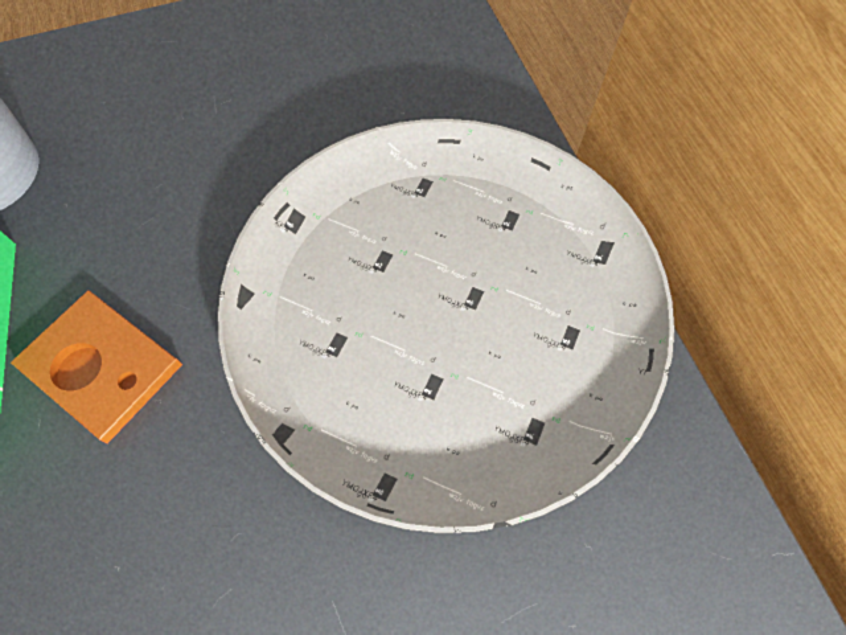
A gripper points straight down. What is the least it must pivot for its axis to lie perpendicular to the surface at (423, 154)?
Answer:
34 degrees
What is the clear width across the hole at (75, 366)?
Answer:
3 centimetres
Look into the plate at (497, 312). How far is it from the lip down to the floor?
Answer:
2 centimetres
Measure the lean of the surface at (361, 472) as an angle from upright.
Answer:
65 degrees
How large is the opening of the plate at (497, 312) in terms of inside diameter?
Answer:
23 centimetres
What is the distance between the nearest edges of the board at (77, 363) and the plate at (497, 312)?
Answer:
3 centimetres
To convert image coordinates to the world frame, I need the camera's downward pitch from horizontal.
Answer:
66 degrees
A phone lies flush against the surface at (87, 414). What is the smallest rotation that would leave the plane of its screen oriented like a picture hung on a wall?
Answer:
90 degrees
